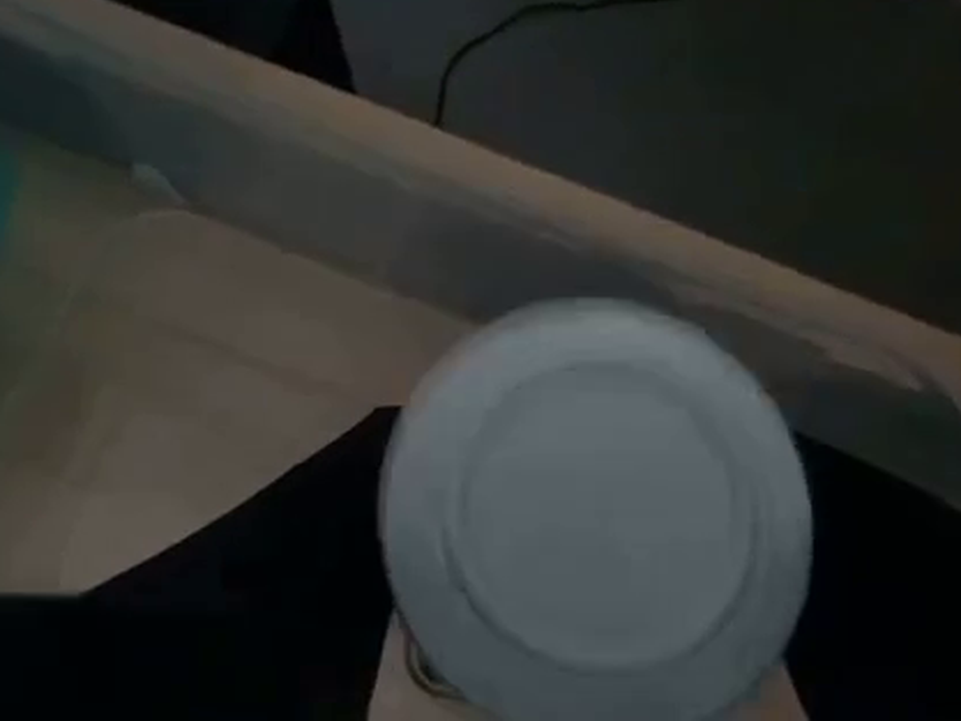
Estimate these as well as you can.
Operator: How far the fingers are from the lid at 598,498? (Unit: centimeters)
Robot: 3.5 centimeters.
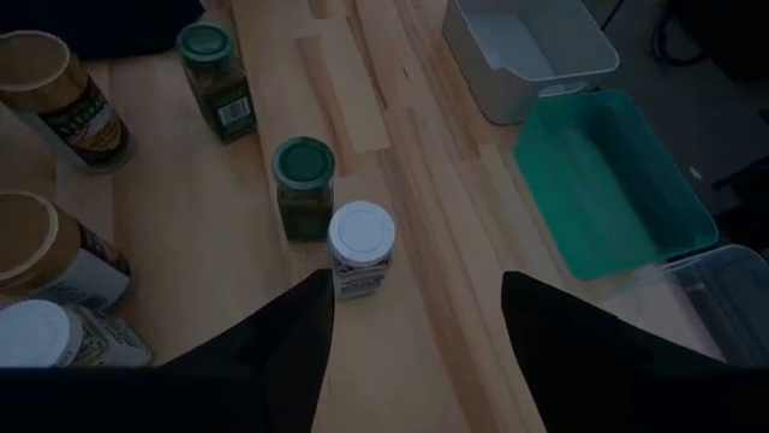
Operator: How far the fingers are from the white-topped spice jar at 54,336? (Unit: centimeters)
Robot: 22.0 centimeters.
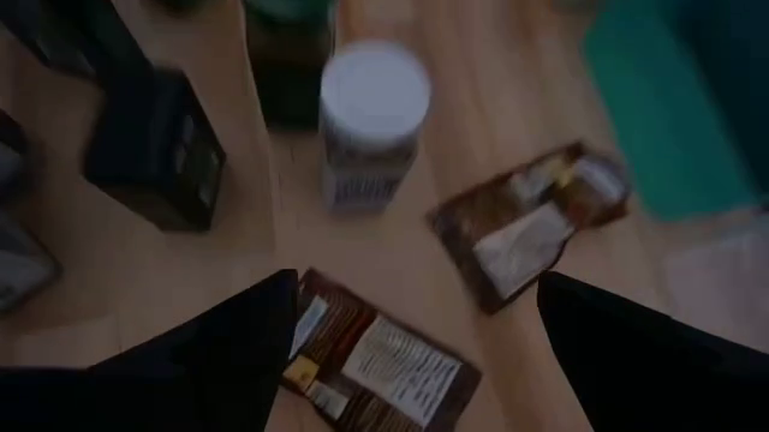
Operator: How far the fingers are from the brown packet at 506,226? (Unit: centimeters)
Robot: 17.0 centimeters.
